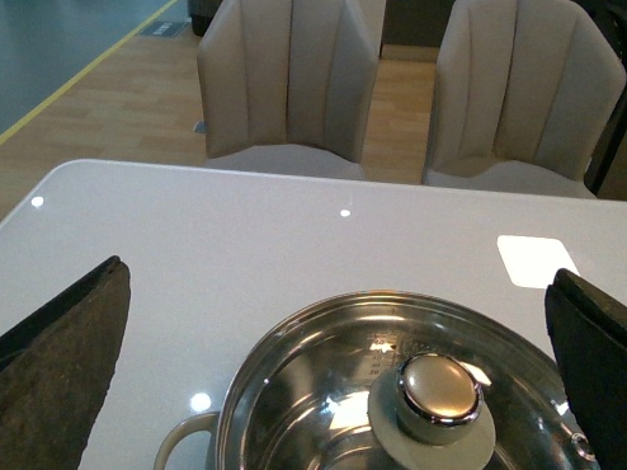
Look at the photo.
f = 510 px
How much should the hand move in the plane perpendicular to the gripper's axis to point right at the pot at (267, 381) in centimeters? Left: 2.4 centimetres, down: 22.1 centimetres.
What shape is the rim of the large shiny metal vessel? Round
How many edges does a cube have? A cube has 12 edges.
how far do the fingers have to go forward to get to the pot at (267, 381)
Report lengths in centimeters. 14.5 centimetres.
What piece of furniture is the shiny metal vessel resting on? A white table
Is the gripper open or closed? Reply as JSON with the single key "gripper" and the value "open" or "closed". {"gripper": "open"}
